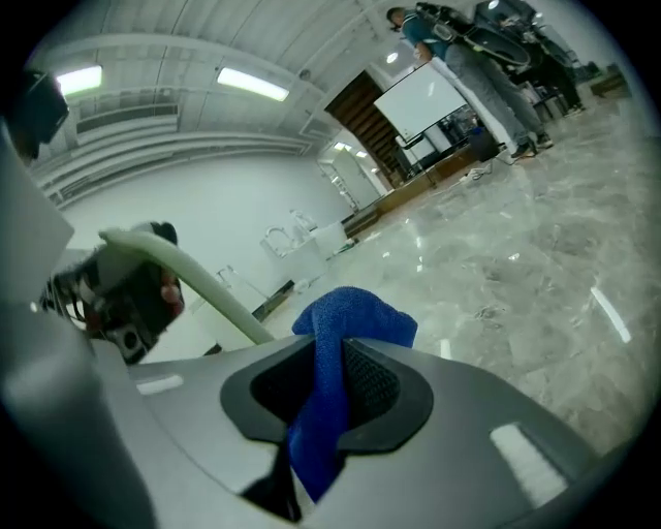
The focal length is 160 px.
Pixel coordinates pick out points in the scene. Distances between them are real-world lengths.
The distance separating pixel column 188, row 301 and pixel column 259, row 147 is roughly 9.4 feet.
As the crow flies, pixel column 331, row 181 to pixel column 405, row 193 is 8.0 feet.
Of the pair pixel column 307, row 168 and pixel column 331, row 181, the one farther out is pixel column 331, row 181.
